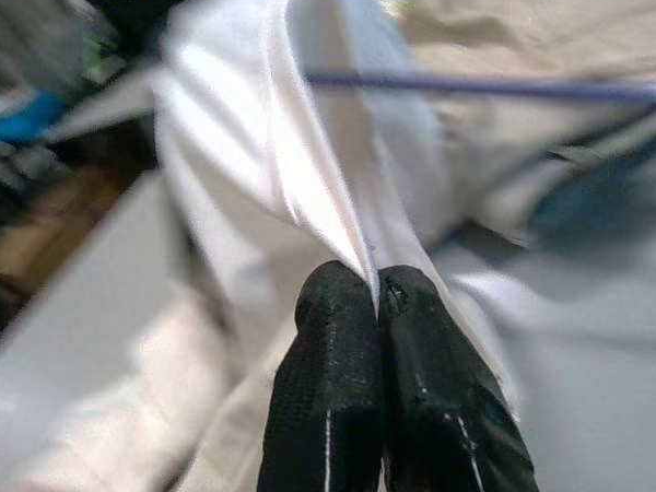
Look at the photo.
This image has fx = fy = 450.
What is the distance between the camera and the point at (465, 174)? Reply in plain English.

The point at (465, 174) has a depth from the camera of 272 millimetres.

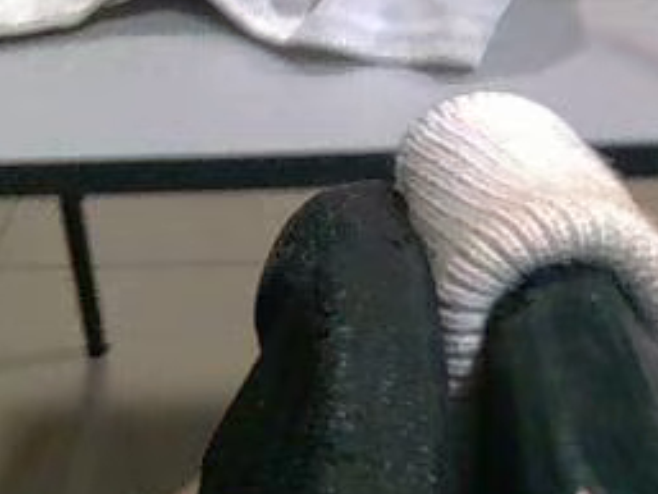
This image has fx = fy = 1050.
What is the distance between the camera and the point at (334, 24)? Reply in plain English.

The point at (334, 24) has a depth from the camera of 381 millimetres.

